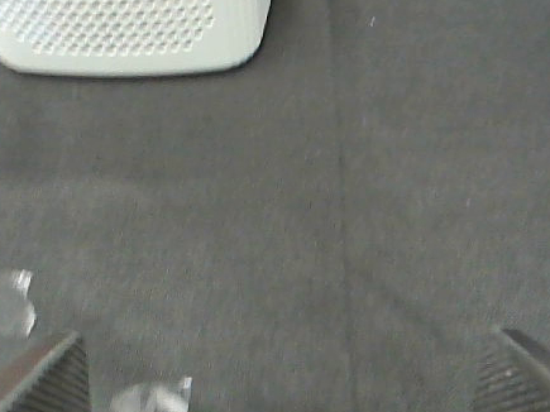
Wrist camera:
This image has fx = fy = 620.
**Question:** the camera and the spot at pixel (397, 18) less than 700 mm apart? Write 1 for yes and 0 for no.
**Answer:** 1

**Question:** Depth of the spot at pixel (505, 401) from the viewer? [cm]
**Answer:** 10.7

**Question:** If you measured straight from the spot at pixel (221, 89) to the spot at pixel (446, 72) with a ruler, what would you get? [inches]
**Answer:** 6.8

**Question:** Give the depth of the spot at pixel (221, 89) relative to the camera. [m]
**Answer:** 0.482

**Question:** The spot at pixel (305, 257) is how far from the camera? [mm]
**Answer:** 386

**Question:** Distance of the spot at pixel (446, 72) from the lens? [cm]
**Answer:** 47.5

